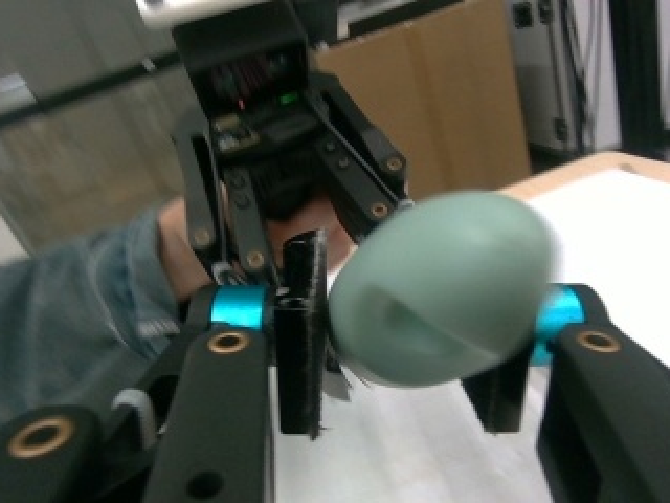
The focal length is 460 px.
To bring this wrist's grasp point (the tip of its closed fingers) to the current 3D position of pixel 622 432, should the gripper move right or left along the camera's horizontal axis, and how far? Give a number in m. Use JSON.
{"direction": "right", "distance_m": 0.024}

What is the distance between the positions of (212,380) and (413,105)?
1883 millimetres

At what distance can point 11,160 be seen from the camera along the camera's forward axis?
7.589 ft

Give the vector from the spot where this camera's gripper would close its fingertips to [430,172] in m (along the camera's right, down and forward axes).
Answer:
(0.396, -0.342, 1.818)

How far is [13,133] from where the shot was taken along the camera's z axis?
2.255m

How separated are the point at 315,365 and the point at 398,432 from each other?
26.4 centimetres

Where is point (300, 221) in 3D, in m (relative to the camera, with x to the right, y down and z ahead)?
(-0.016, -0.014, 0.213)

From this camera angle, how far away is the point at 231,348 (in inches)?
2.74

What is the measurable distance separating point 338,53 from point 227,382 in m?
1.824

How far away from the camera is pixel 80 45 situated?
2.069 m

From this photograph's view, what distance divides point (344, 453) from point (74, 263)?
22.6cm

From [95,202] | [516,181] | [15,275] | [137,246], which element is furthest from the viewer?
[95,202]

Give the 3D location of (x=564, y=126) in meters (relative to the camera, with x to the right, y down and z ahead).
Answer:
(1.027, -0.558, 2.021)

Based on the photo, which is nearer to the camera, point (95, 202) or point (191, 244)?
point (191, 244)

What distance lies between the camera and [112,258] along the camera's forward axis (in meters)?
0.287

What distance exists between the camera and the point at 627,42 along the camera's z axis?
1174mm

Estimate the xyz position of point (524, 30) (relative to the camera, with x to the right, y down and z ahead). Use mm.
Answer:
(845, -985, 2010)

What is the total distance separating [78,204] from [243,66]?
105.27 inches

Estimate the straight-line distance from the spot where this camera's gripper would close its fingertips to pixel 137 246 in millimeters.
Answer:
211

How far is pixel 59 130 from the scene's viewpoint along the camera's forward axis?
2.285 m

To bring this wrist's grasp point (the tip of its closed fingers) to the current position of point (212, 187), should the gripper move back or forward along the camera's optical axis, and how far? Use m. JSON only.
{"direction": "forward", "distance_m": 0.067}

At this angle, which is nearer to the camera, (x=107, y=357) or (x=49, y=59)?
(x=107, y=357)

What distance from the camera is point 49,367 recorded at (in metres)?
0.298

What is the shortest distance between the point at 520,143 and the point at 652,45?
0.763 meters

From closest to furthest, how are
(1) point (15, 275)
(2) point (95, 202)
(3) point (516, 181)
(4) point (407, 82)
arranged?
(1) point (15, 275)
(4) point (407, 82)
(3) point (516, 181)
(2) point (95, 202)

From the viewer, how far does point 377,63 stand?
1.744 metres

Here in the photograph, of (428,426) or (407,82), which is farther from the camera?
(407,82)
